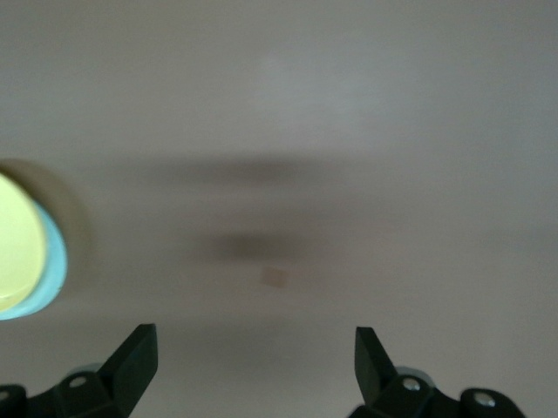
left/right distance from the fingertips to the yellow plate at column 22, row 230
28.2 cm left

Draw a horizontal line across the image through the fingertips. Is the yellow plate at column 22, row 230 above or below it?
above

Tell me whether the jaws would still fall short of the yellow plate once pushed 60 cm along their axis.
no

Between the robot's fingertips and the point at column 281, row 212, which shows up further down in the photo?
the robot's fingertips

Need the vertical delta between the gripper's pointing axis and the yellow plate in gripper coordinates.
1.2 cm up

